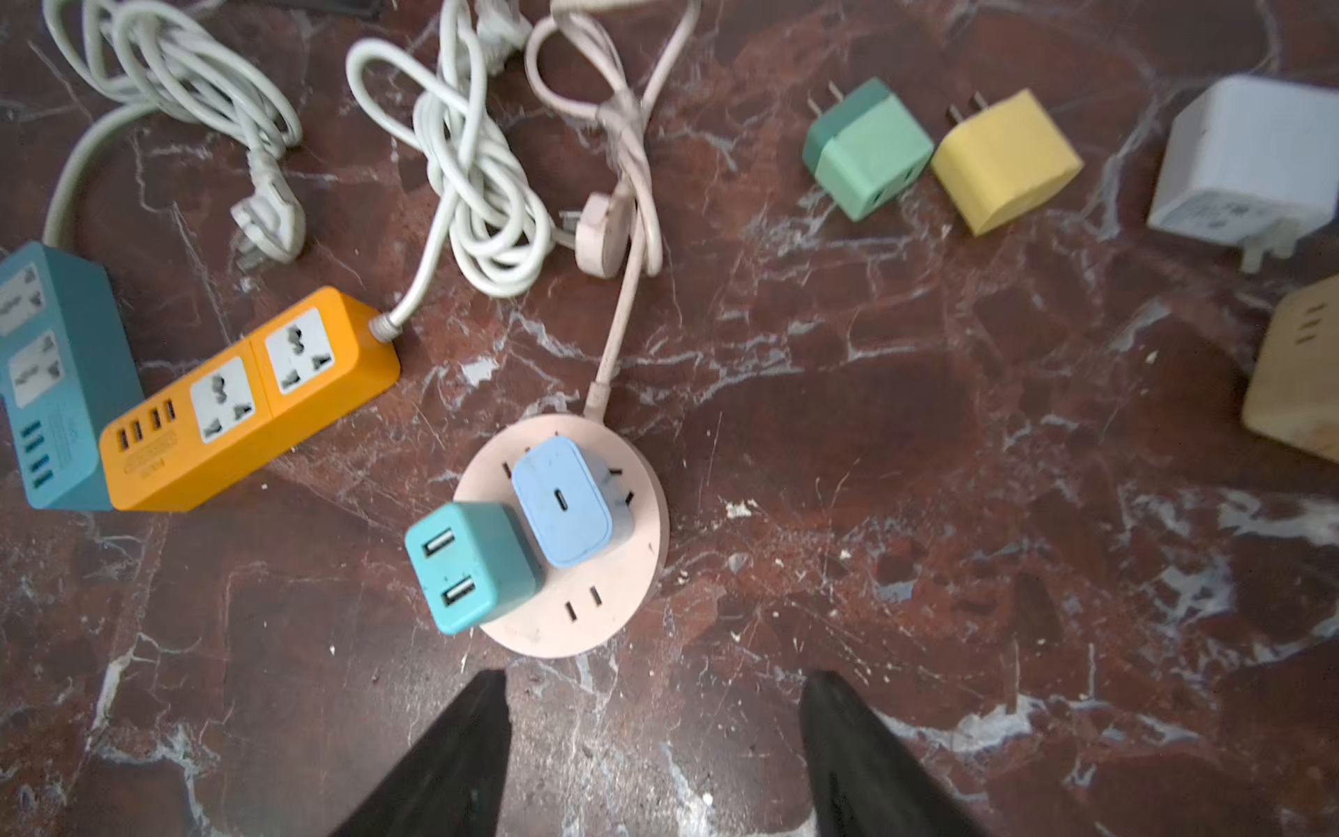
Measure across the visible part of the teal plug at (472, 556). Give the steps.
Physical size ~ 4.3 cm
Opposite edges: (451, 502), (497, 617)
Apparent size = sqrt((497 - 451)**2 + (617 - 502)**2) = 124 px
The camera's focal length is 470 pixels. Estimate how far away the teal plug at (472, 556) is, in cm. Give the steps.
Distance from the camera = focal length * physical size / apparent size = 470 * 4.3 / 124 = 16.3 cm
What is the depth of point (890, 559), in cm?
21.6
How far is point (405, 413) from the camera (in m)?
0.268
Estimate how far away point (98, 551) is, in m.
0.284
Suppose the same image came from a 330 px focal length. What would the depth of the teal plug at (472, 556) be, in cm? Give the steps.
Distance from the camera = focal length * physical size / apparent size = 330 * 4.3 / 124 = 11.4 cm
